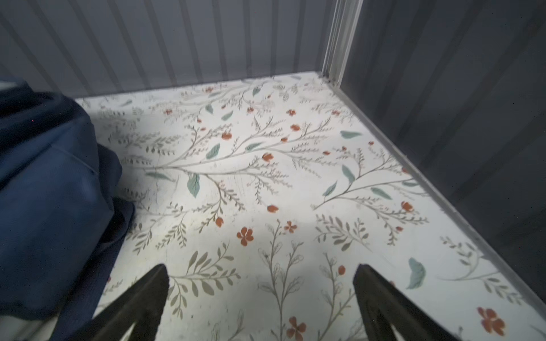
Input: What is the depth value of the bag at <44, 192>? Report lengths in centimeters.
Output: 12.9 centimeters.
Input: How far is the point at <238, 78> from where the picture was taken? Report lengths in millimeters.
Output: 449 millimeters.
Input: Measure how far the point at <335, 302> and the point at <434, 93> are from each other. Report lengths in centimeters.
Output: 28.3 centimeters.
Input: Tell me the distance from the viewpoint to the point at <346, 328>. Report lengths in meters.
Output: 0.142 meters.
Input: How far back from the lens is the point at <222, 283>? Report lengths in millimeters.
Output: 162 millimeters.
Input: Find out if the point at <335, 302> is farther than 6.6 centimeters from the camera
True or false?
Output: True.
